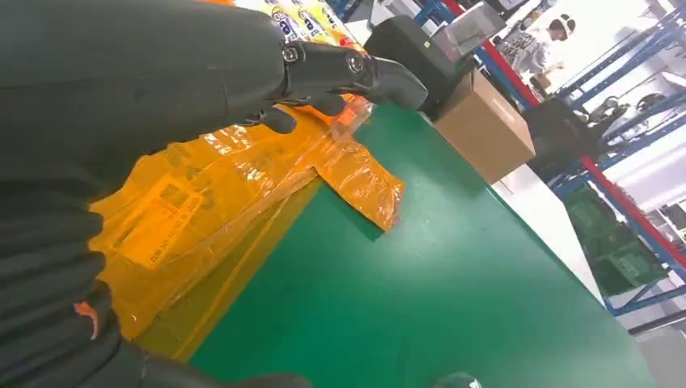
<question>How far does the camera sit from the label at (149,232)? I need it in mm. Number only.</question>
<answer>250</answer>
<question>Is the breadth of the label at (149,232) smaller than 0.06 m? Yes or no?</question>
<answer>yes</answer>
